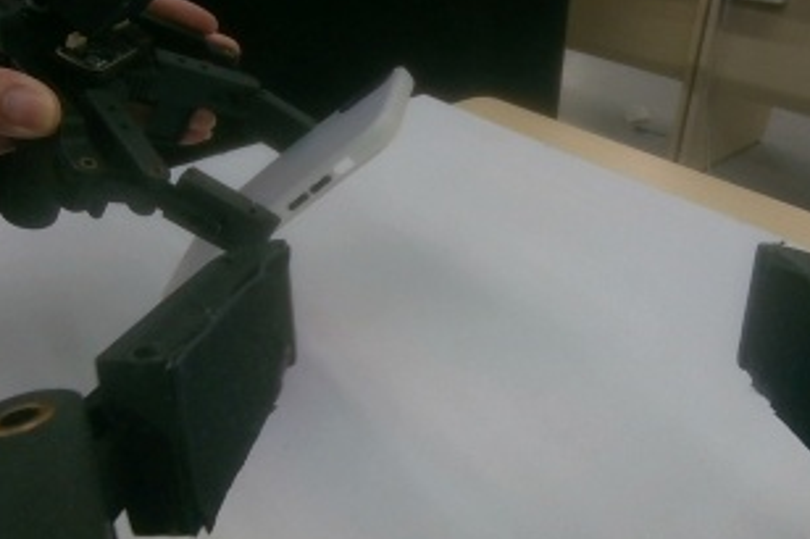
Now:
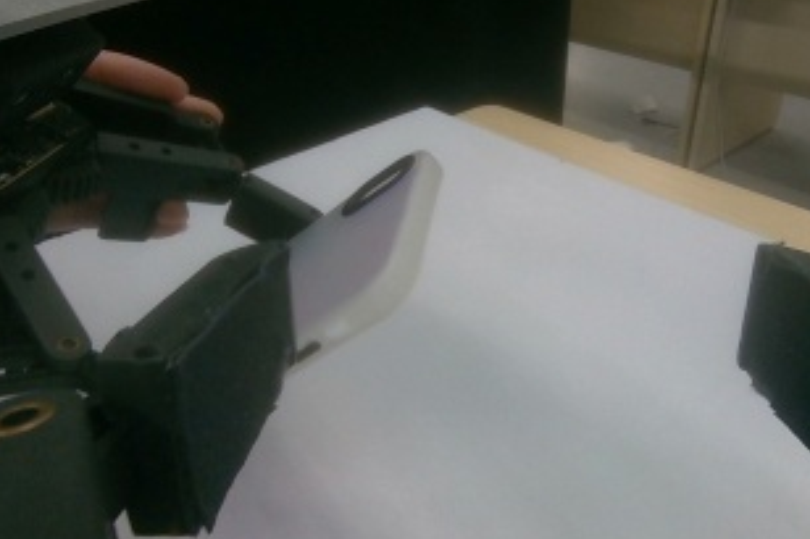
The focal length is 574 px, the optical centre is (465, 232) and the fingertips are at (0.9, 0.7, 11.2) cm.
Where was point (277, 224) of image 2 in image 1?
[284, 131]
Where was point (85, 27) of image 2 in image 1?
out of view
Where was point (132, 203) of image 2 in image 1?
[173, 108]
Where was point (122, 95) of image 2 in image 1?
[171, 24]
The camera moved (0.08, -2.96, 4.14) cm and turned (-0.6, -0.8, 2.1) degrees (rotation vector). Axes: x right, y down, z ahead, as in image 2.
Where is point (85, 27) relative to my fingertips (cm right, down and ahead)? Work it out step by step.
In image 1: out of view, so can't triangulate
Estimated depth ≈ 16.1 cm
Right of the camera ≈ -10.8 cm
Down from the camera ≈ -5.8 cm
Offset = (right, down, depth) − fingertips = (-10.8, -5.8, 16.1) − (0.9, 0.7, 11.2) = (-11.7, -6.5, 4.9) cm
Between the fingers? no
